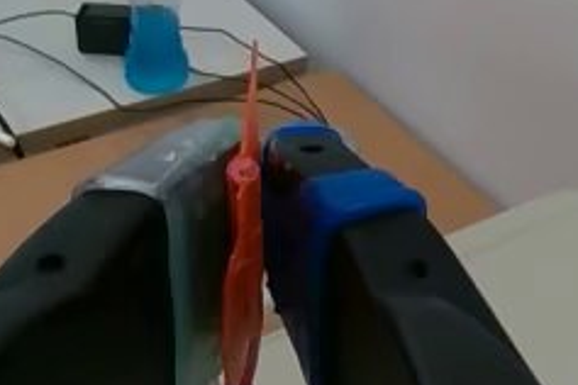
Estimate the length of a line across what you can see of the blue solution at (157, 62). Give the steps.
Physical size ≈ 9.1 cm
Edge pixels: (157, 8), (157, 93)
Size in the image = 93 - 8 = 85 px
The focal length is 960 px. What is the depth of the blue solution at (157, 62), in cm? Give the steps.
Distance from the camera = focal length * physical size / size in the image = 960 * 9.1 / 85 = 102.8 cm
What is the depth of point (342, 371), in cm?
10.2
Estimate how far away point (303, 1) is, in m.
1.122
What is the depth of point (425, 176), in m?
0.961
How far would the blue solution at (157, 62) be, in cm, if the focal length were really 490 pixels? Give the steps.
Distance from the camera = focal length * physical size / size in the image = 490 * 9.1 / 85 = 52.5 cm
